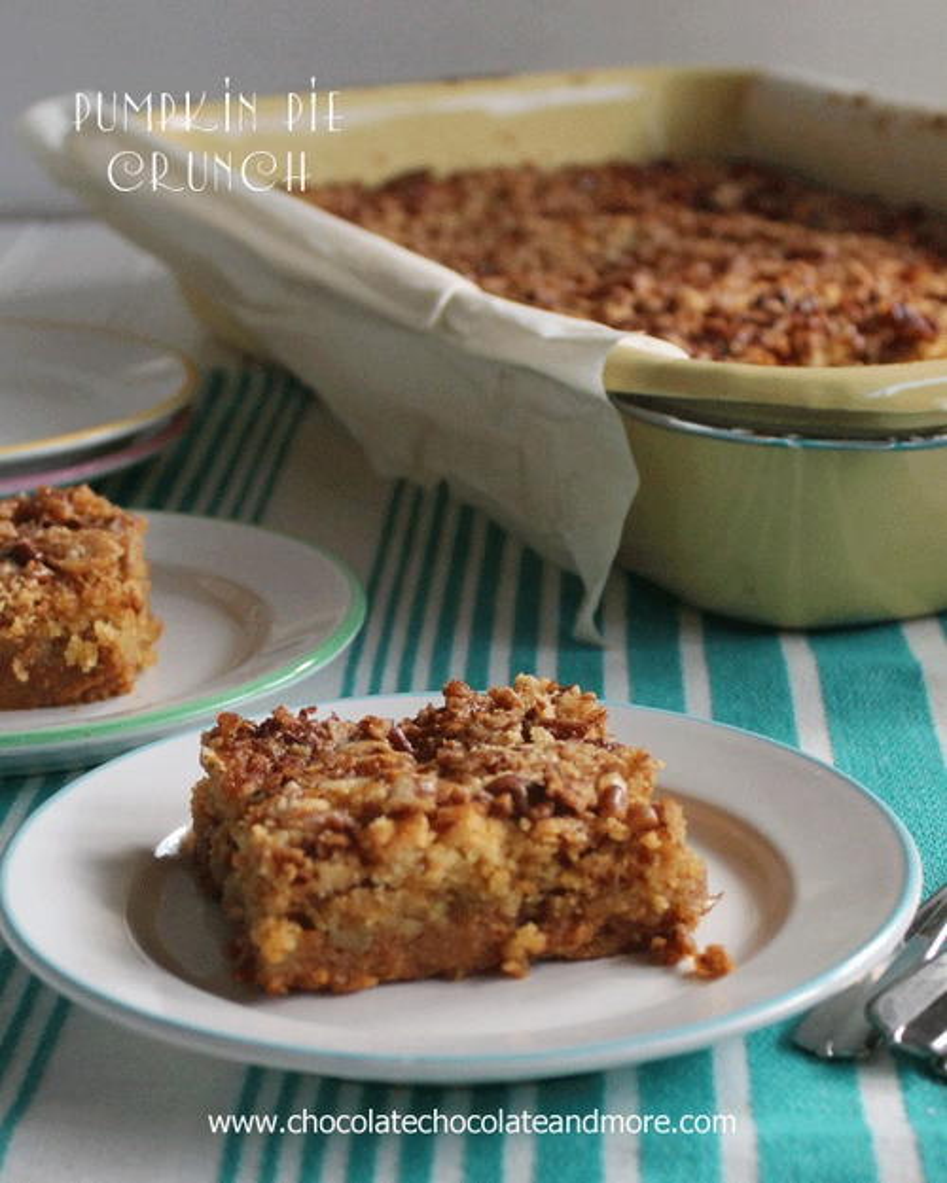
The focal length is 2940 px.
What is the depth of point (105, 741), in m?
0.595
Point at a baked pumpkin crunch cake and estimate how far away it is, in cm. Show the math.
Position in the image: (442, 843)
Edges: (196, 835), (696, 854)
Apparent size = √((696 − 196)² + (854 − 835)²) = 500 px
Actual size ≈ 8.5 cm
Distance from the camera = focal length × actual size ÷ apparent size = 2940 × 8.5 ÷ 500 = 50.0 cm
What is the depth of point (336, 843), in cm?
48.8
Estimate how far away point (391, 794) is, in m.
0.498
